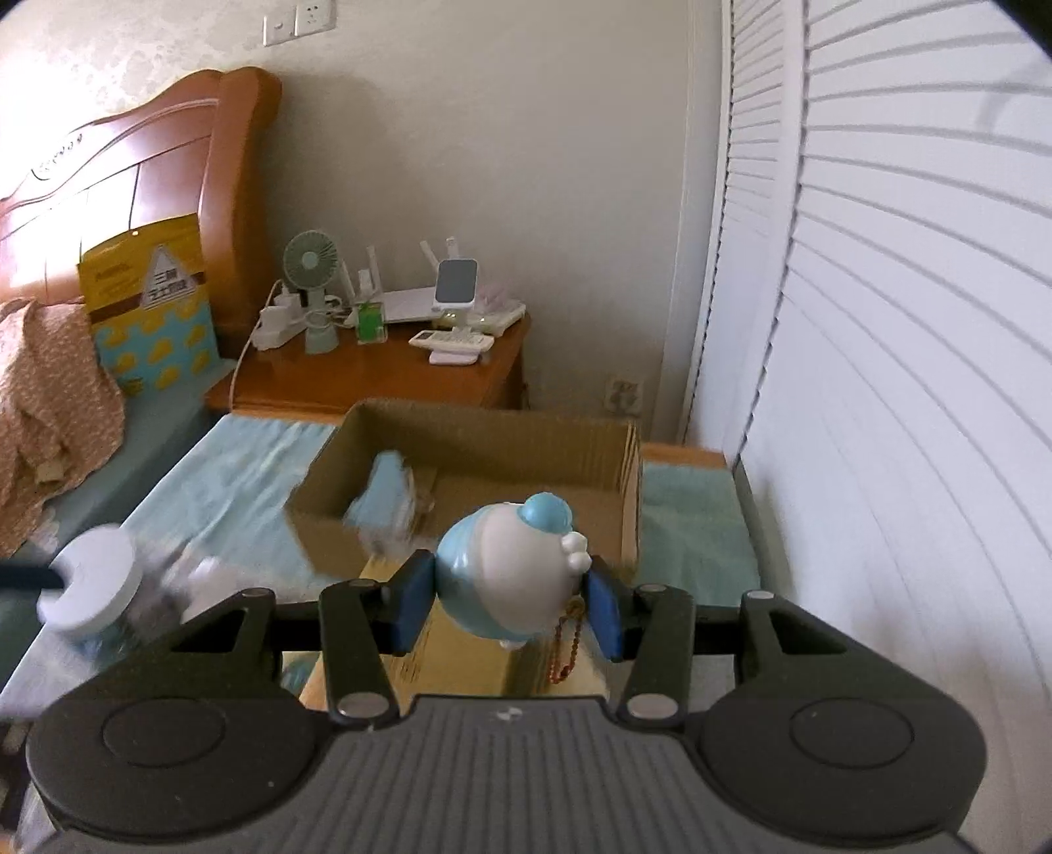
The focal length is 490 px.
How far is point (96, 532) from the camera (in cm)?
26.5
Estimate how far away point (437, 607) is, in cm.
24.0
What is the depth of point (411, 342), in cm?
75.8
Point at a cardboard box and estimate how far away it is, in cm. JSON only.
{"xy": [477, 458], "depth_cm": 39.9}
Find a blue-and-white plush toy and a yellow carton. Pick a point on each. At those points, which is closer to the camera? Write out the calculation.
Blue-and-white plush toy: at (509, 564), depth ≈ 12.3 cm
Yellow carton: at (144, 292), depth ≈ 65.6 cm
Compare the depths: 12.3 < 65.6
Closer: blue-and-white plush toy
